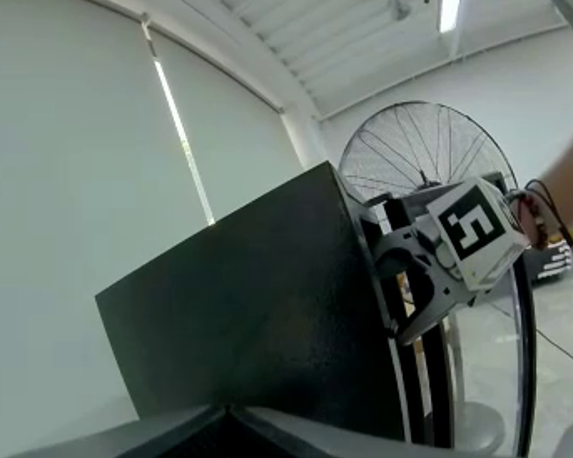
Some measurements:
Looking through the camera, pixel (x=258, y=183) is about 64.1 in away.
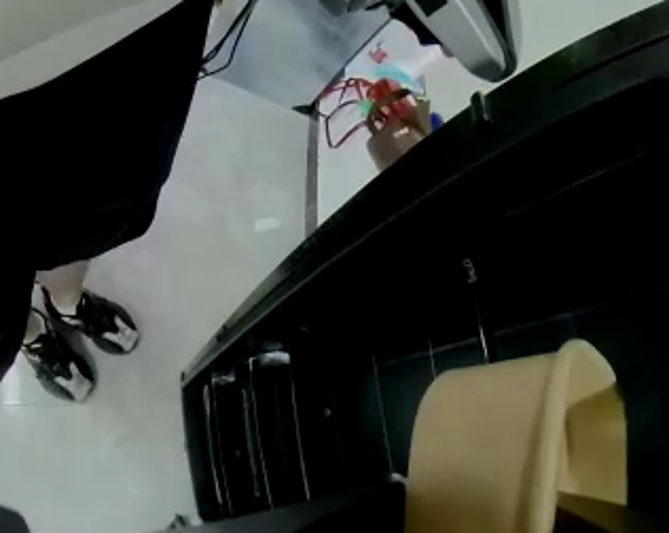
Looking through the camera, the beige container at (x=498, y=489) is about 2.3 in away.
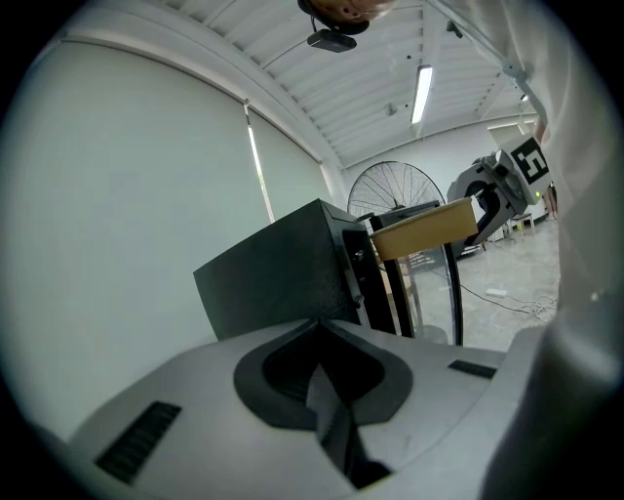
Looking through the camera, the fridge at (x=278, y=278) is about 6.7 in away.
